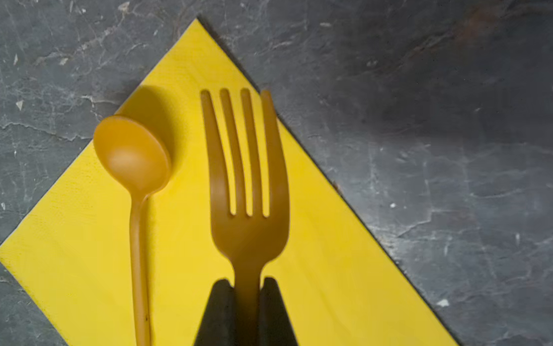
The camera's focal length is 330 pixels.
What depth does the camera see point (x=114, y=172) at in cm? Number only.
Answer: 16.4
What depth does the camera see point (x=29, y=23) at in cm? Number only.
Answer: 16.0
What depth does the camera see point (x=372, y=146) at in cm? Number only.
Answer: 14.9
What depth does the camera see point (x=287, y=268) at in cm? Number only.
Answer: 17.6
